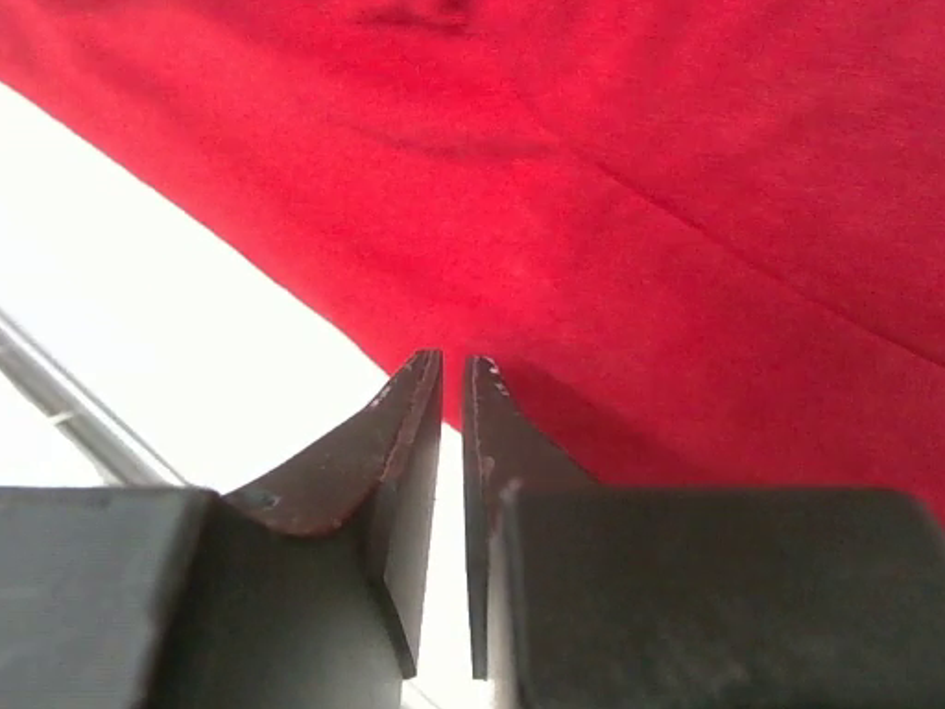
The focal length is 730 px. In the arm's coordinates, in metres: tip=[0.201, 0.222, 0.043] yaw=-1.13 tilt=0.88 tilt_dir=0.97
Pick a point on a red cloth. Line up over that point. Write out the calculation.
Red cloth: pixel (683, 128)
Spot straight below the gripper: (508, 352)
Gap right in the picture ≈ 0.039 m
Gap up in the picture ≈ 0.050 m
Picture right, in the arm's axes = (cos(yaw), sin(yaw)) = (cos(-1.13), sin(-1.13)) = (0.427, -0.904)
Picture up, in the arm's axes = (-sin(yaw), cos(yaw)) = (0.904, 0.427)
Move = gap right * picture right + gap up * picture up = 0.039 * (0.427, -0.904) + 0.050 * (0.904, 0.427) = (0.062, -0.014) m
Target = tip + move = (0.201, 0.222) + (0.062, -0.014) = (0.263, 0.208) m
Distance to move = sqrt(0.062^2 + (-0.014)^2) = 0.064 m
Already lined up (within 0.02 m)? 0.064 >= 0.02, so no
